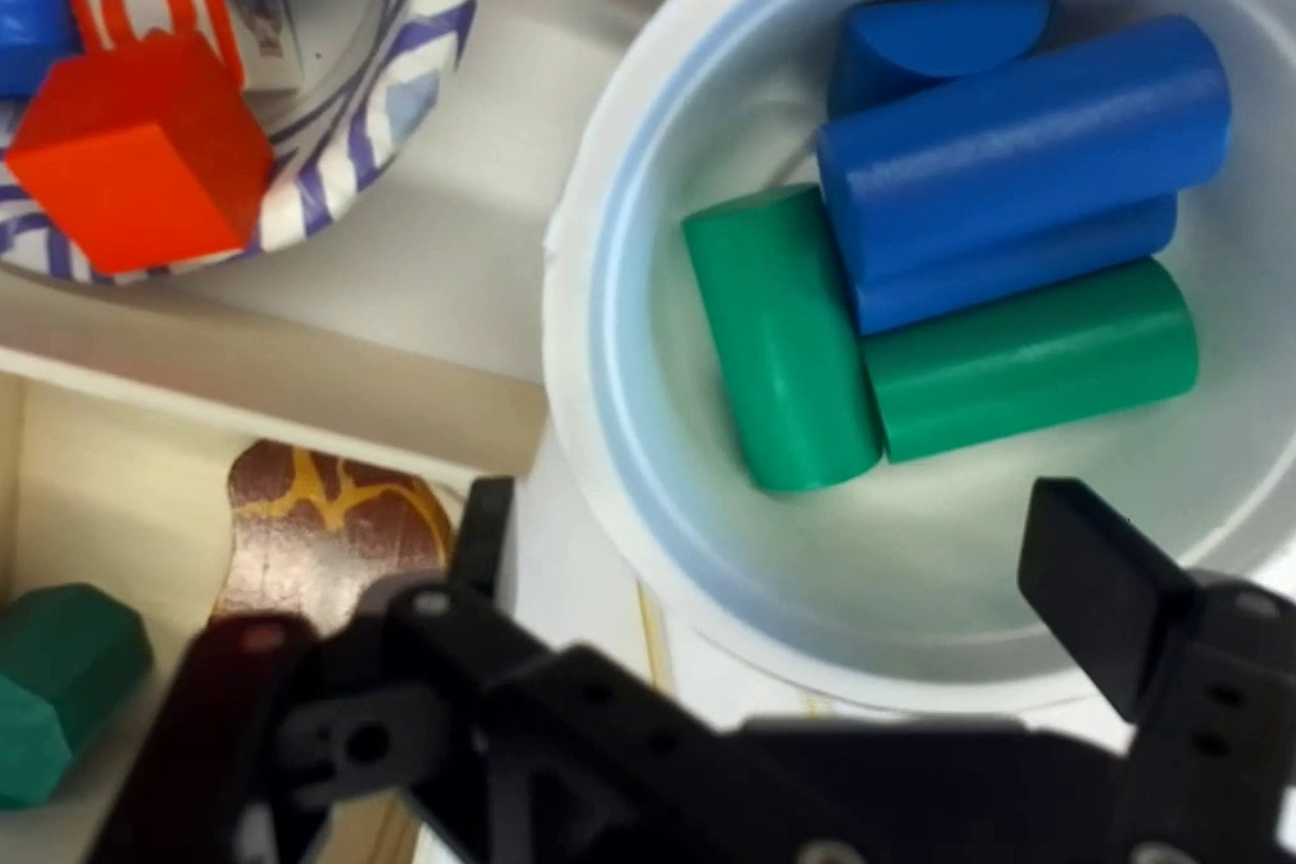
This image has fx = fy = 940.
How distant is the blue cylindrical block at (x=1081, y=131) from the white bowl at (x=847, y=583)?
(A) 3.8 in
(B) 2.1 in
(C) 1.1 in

(A)

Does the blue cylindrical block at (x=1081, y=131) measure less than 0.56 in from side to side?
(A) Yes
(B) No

(B)

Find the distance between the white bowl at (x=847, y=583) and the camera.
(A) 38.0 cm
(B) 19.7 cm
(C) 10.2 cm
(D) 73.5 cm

(B)

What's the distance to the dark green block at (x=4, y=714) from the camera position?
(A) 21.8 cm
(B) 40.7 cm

(A)

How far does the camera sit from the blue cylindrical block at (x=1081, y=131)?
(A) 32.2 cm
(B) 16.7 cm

(B)

